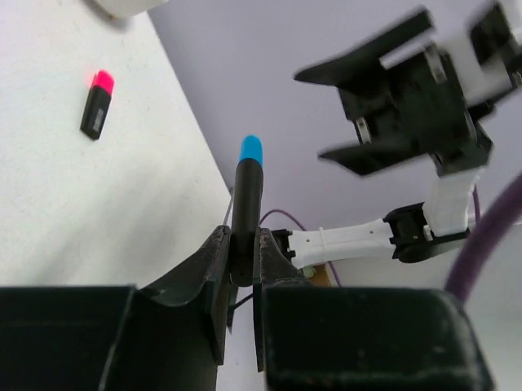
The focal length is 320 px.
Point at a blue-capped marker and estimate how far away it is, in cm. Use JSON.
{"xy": [249, 171], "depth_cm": 18.0}
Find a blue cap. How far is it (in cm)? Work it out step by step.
Pixel: (250, 147)
Opposite edges: (241, 148), (261, 151)
Apparent span = √((261 - 241)² + (151 - 148)²) = 20 px
Actual span ≈ 1.3 cm
Depth = focal length · actual span / apparent span = 320 · 1.3 / 20 = 20.8 cm
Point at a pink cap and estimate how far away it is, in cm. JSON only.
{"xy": [103, 81], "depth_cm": 42.3}
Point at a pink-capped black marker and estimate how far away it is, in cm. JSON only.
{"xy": [99, 99], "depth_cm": 40.3}
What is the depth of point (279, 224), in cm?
96.9
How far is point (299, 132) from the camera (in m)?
0.82
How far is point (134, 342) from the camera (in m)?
0.04
